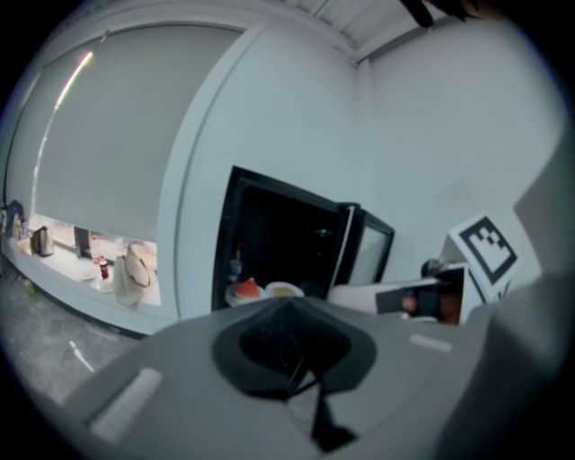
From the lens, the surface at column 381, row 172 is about 67.6 cm away.
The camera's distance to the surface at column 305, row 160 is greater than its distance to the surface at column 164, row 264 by 20.4 cm.
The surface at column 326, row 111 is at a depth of 71.1 cm.
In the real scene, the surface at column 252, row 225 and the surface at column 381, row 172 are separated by 78.3 cm, point to point.
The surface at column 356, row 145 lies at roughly 81.9 cm from the camera.
